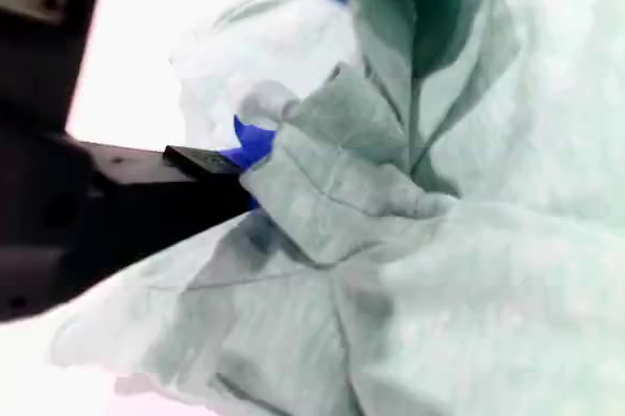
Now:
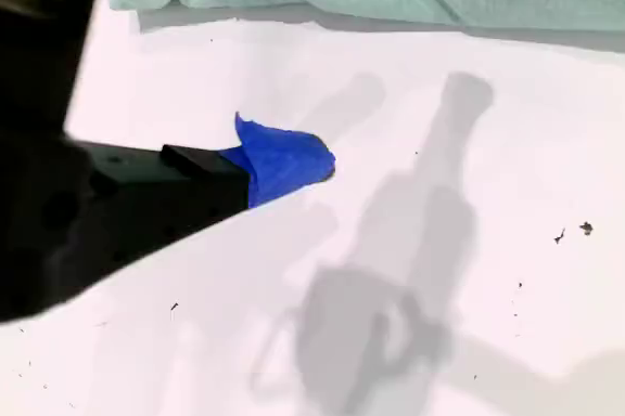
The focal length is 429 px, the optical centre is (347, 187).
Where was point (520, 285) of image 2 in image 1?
out of view
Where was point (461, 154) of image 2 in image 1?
out of view
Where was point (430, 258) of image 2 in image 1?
out of view
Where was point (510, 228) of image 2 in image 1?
out of view
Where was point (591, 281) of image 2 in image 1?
out of view
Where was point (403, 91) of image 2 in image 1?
out of view
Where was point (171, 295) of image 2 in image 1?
out of view
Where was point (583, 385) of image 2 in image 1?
out of view
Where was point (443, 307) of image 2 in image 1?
out of view
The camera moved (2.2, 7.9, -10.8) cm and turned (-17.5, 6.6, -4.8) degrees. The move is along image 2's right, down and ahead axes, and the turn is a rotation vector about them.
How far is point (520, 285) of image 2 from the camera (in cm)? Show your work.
In image 1: out of view, so can't triangulate
Estimated depth ~ 13.0 cm
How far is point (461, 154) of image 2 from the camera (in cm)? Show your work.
In image 1: out of view, so can't triangulate
Estimated depth ~ 14.9 cm
